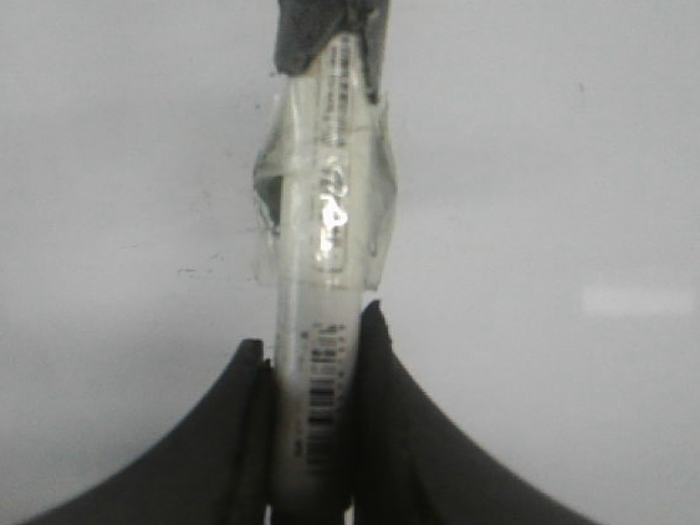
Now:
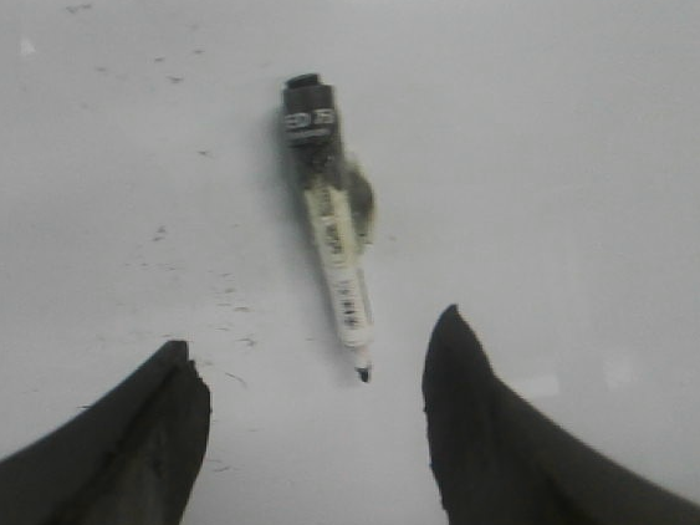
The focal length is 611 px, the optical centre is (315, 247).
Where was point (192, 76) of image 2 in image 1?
out of view
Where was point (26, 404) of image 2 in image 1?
[115, 266]
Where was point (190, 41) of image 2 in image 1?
out of view
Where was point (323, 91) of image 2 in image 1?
out of view
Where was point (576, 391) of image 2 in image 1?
out of view
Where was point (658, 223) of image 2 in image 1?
out of view
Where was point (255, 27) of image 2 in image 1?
out of view
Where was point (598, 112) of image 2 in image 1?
out of view
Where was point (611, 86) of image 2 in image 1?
out of view
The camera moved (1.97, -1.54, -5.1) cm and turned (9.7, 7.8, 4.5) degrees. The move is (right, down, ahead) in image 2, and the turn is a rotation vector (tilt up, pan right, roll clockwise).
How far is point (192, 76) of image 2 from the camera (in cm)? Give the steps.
Match in image 1: out of view, so can't triangulate
Estimated depth ≈ 23.8 cm
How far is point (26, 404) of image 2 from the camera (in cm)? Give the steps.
Match in image 1: (115, 266)
Lens distortion: small
With the camera's turn undone = (115, 266) rotated by (-9.7, -7.8, -4.5) degrees = (19, 396)
Parallax in y = 396 - 404 = -8 px, too small to triangulate
Estimated depth ≈ 29.4 cm
